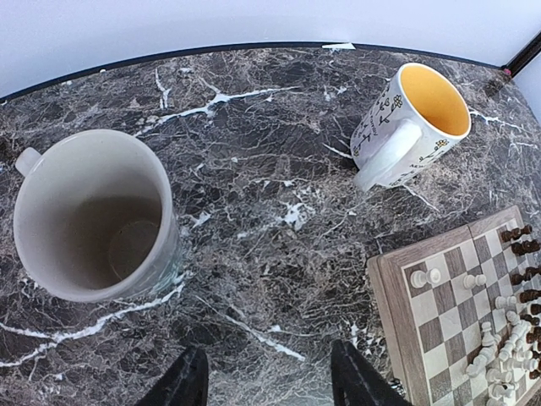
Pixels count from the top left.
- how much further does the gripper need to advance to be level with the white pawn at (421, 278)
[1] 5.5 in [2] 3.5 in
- [1]
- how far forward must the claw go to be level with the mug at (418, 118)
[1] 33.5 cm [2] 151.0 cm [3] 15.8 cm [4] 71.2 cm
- [3]
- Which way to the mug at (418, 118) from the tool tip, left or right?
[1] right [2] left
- [1]
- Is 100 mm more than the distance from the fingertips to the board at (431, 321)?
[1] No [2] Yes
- [1]
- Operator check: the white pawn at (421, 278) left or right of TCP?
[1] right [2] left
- [1]
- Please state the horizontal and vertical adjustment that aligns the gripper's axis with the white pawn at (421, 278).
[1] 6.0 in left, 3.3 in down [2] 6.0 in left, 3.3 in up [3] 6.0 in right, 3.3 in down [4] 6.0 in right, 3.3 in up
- [3]
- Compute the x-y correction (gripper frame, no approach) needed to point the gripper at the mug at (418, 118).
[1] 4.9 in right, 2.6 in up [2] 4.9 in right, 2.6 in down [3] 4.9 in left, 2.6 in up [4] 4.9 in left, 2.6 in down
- [1]
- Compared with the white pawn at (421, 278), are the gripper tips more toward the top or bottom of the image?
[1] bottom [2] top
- [1]
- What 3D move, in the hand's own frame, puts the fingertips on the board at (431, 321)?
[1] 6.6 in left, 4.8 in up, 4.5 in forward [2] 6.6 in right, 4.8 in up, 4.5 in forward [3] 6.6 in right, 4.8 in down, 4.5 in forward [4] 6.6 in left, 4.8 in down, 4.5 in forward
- [3]
